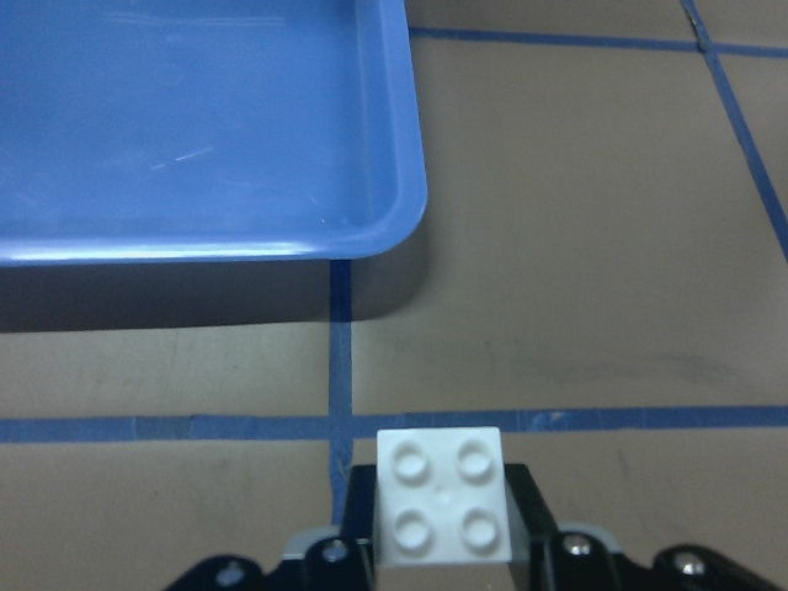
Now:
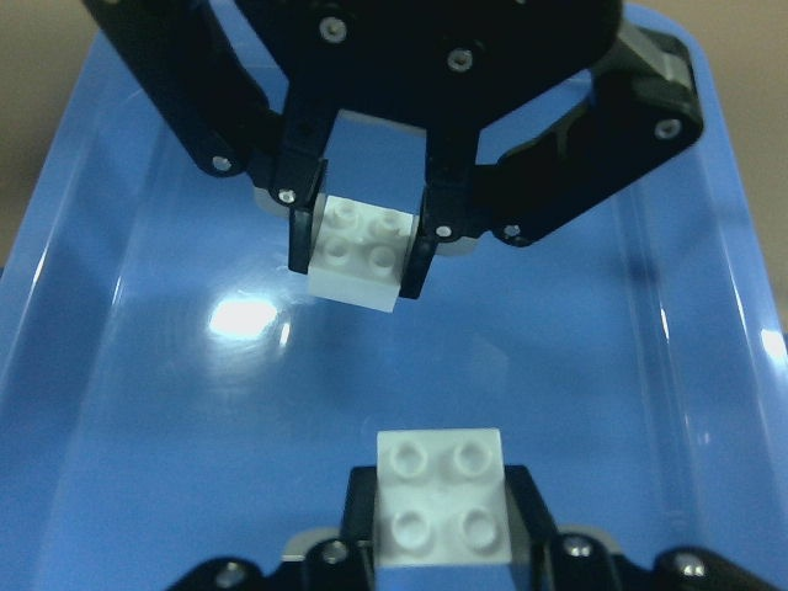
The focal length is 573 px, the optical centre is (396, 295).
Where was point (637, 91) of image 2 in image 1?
moved
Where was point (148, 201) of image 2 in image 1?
out of view
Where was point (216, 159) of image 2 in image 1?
moved
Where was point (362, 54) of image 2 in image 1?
moved
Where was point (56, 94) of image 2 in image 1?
out of view
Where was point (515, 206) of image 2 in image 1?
out of view
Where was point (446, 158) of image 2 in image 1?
moved
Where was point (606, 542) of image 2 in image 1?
on the gripper
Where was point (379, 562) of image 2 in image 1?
moved
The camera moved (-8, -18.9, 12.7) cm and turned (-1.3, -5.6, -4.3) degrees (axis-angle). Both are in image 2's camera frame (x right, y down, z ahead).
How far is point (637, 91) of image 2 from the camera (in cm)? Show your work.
Same point in image 1: it moved, so can't triangulate
Estimated depth ≈ 11.3 cm
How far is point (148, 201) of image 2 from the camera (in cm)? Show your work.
Same point in image 1: out of view, so can't triangulate
Estimated depth ≈ 24.5 cm
